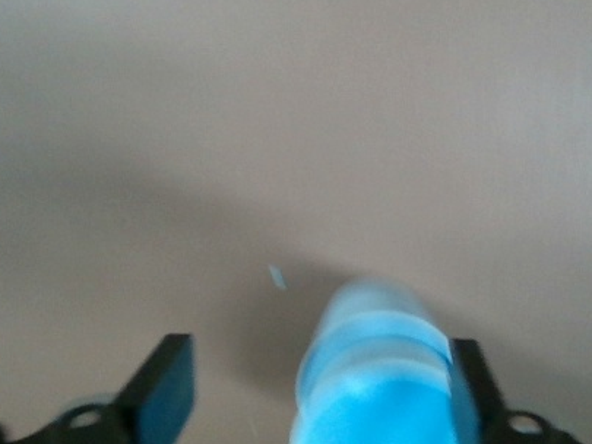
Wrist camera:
> What's the tool-frame vertical offset between the gripper's line and the blue cup at x=379, y=408? Roughly is fine.
25 mm down.
> If we only count the gripper's forward direction, how far is the blue cup at x=379, y=408 from the fingertips? Roughly is fine.
31 mm.
> How should I move, left or right, to get my gripper in line with the blue cup at x=379, y=408?
Right.
